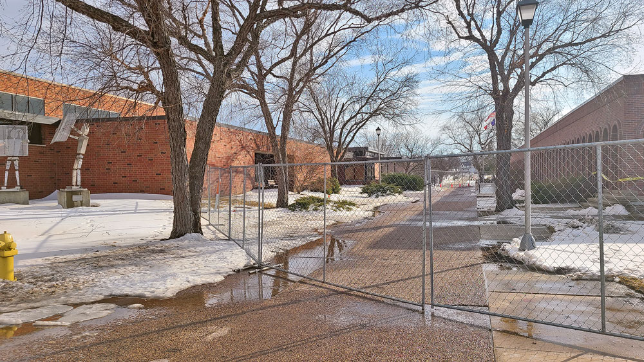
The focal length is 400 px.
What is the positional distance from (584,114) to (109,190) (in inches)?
947

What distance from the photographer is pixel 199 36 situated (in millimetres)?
13891

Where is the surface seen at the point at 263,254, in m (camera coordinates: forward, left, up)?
(8.45, 1.22, -1.54)

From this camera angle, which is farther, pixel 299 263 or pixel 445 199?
pixel 445 199

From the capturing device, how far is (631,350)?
3.62m

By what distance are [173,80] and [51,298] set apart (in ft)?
17.3

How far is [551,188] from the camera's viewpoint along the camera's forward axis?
750 inches

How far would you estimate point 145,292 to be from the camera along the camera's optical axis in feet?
18.7

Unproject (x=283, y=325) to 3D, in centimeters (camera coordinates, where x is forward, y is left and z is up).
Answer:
(446, 43, -160)

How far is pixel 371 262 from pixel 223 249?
318cm

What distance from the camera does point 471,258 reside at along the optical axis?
7883mm

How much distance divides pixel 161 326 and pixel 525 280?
5144 millimetres

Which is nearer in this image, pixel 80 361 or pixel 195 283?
pixel 80 361

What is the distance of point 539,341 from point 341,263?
4.22 m

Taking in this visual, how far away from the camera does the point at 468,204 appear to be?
21.4m

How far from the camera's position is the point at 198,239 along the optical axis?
9.30 metres

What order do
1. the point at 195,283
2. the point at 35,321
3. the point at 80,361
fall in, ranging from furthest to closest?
the point at 195,283 → the point at 35,321 → the point at 80,361

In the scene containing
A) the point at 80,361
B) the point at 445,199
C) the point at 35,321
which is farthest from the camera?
the point at 445,199

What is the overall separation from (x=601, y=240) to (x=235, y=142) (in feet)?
73.5

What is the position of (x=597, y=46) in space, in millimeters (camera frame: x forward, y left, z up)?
(14336, -9833, 4796)

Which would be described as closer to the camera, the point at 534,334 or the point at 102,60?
the point at 534,334

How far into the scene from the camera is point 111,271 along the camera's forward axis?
6.73 meters

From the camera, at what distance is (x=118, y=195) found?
18.0m
